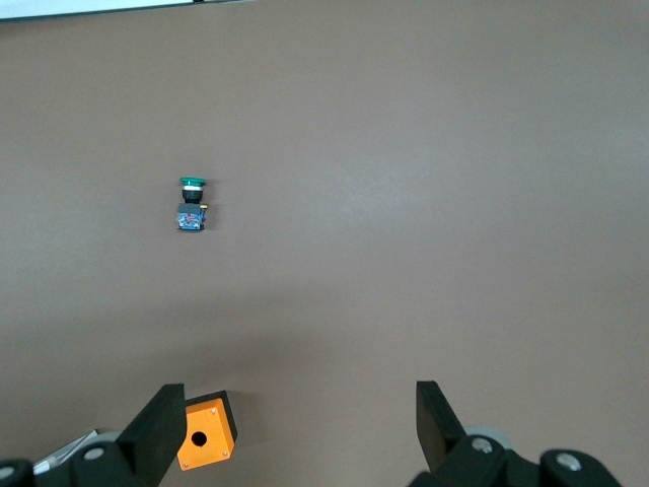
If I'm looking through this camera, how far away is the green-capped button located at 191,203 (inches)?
The depth is 23.0 inches.
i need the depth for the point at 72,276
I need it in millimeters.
About 605 millimeters from the camera.
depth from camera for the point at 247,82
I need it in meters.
The depth is 0.600 meters.
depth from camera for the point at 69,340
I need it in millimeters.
That's 609 millimeters.
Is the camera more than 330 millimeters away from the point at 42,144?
yes
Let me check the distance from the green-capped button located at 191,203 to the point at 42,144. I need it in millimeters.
Roughly 251 millimeters in a straight line.
